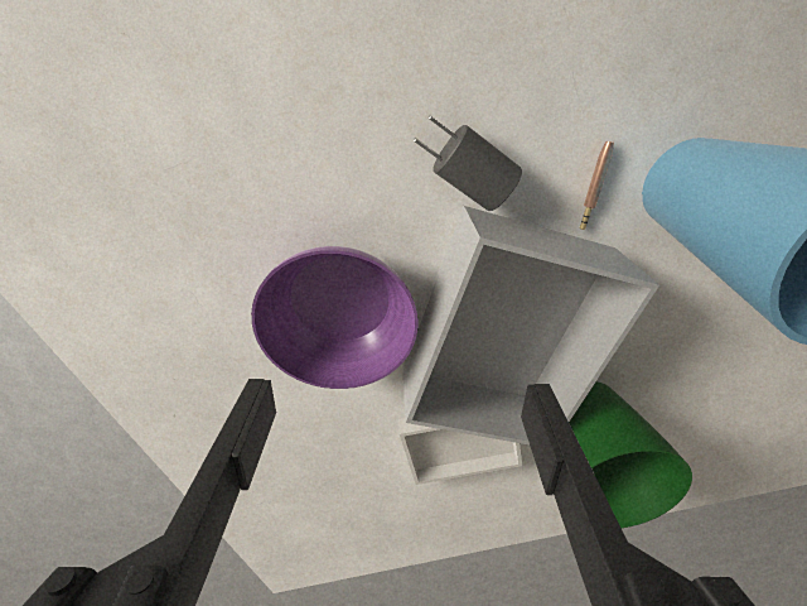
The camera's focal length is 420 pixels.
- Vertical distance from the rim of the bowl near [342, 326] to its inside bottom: 0.030 meters
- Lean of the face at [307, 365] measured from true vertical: 21°
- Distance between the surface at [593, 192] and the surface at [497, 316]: 0.095 meters
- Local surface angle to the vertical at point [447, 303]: 1°
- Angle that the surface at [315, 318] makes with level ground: 0°
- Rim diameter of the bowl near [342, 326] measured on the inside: 0.092 meters
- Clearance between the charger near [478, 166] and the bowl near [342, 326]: 0.054 meters
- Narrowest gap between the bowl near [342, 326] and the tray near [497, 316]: 0.008 meters
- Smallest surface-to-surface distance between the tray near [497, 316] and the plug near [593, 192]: 0.006 meters
